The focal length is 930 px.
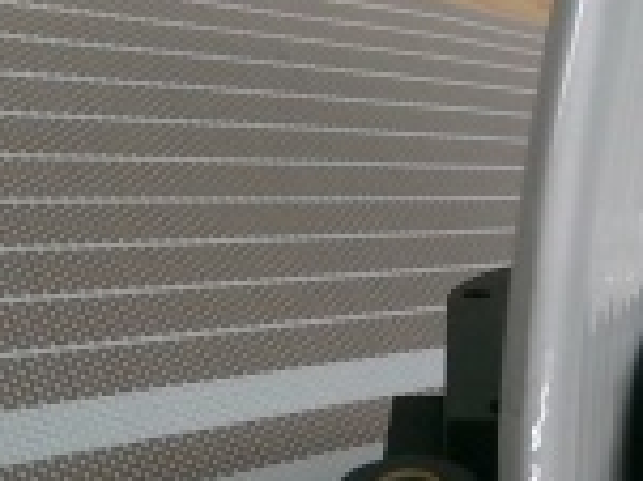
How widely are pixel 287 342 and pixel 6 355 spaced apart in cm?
6.4

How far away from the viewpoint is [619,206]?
0.264ft

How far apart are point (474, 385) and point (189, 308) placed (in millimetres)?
140

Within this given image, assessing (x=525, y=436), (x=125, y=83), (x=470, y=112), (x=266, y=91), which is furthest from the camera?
(x=470, y=112)

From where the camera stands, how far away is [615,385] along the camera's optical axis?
81 mm

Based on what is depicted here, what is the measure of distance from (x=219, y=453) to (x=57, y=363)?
0.122 feet

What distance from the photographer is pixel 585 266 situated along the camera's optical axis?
0.243 feet

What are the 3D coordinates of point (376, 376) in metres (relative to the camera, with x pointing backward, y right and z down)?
(-0.233, 0.014, 0.035)

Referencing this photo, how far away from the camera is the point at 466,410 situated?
84 millimetres

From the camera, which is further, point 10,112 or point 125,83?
point 125,83

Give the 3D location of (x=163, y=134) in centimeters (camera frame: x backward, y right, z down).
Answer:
(-25.3, -3.9, -2.7)

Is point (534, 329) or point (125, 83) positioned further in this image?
point (125, 83)

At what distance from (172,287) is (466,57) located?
178 mm

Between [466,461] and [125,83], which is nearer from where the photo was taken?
[466,461]

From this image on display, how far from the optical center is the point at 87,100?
248 millimetres

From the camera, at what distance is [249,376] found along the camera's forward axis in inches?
8.50

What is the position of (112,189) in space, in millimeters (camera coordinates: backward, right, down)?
(-233, -48, -11)

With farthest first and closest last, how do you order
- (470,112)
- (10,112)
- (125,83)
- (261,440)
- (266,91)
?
(470,112) → (266,91) → (125,83) → (10,112) → (261,440)

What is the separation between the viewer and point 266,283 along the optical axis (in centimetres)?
23.7

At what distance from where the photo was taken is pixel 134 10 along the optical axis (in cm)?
28.0

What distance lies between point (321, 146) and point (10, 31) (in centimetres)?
8.5

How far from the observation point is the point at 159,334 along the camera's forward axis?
213 millimetres

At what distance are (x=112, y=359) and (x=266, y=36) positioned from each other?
134 mm
